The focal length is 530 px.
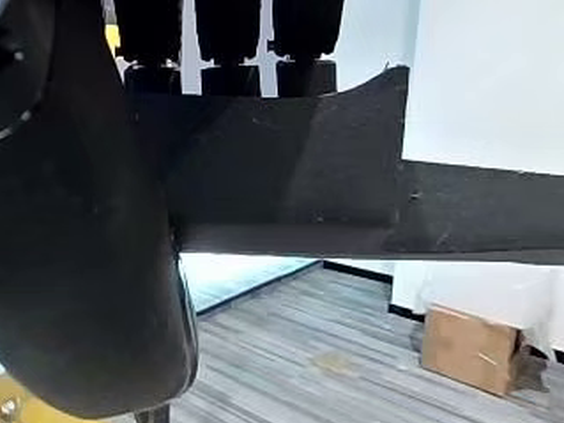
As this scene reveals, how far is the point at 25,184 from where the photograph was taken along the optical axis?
57mm

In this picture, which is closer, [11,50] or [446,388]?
[11,50]

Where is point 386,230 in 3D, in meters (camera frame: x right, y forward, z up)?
(0.018, 0.098, -0.003)

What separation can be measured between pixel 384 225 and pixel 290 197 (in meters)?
0.017

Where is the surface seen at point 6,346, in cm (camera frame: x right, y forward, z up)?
(-3.8, 7.1, -1.9)

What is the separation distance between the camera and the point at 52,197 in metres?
0.059

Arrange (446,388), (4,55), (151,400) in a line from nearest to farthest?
(4,55), (151,400), (446,388)

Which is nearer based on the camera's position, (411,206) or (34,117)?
(34,117)

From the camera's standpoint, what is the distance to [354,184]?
0.310ft

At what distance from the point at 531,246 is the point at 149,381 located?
2.99 inches

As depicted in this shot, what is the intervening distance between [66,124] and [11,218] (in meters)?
0.013

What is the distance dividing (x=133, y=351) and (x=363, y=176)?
0.155ft

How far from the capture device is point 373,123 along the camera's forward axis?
3.77 inches

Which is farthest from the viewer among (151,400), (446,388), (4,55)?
(446,388)

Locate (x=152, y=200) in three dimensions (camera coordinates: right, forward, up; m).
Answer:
(-0.018, 0.073, 0.002)

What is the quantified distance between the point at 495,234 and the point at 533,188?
0.042 ft

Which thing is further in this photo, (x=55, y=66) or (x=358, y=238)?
(x=358, y=238)

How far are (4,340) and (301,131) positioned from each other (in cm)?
5.7

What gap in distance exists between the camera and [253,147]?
9.2cm

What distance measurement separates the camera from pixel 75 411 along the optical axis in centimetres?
8.5

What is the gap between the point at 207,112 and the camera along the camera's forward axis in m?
0.092

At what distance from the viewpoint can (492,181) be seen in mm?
110

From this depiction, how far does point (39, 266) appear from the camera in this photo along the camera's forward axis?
64 millimetres
